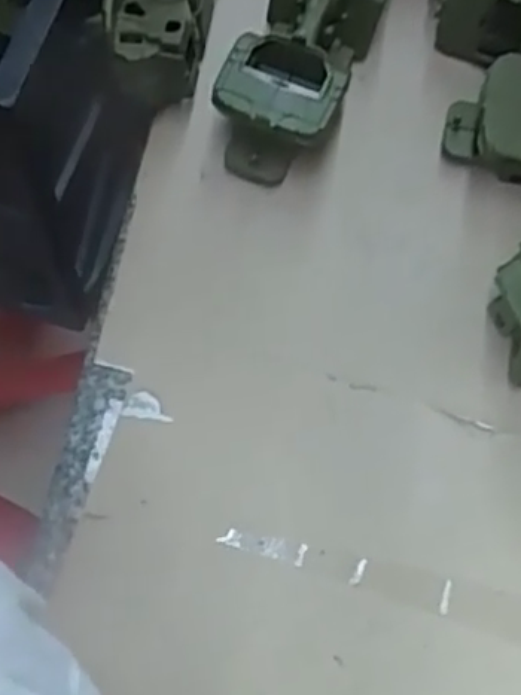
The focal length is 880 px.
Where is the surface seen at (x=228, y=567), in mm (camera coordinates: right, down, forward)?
(-18, 126, 500)

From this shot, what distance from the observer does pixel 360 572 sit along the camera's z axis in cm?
50.1

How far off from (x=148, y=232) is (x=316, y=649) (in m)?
0.276

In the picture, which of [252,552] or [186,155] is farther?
[186,155]

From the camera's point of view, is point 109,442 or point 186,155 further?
point 186,155

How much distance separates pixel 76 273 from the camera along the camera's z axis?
0.751 meters

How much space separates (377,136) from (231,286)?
6.18 inches

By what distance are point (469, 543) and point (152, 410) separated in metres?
0.202

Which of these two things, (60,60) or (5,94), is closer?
(5,94)

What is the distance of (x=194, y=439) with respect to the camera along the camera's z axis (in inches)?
20.64

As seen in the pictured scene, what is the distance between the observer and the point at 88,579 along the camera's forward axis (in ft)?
1.611

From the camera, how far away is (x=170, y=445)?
52.3 cm

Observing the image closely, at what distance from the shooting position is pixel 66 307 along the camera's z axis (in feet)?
2.555

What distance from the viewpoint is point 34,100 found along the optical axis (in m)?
0.604

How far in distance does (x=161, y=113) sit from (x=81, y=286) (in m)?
0.215

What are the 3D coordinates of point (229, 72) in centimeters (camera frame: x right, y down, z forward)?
(-1.9, -17.4, 55.9)

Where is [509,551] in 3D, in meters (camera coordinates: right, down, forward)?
(0.144, 0.118, 0.507)

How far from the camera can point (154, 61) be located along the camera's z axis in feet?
1.815

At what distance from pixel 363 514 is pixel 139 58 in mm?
311

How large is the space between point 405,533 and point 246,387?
0.128 m

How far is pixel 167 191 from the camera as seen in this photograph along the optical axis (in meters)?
0.577
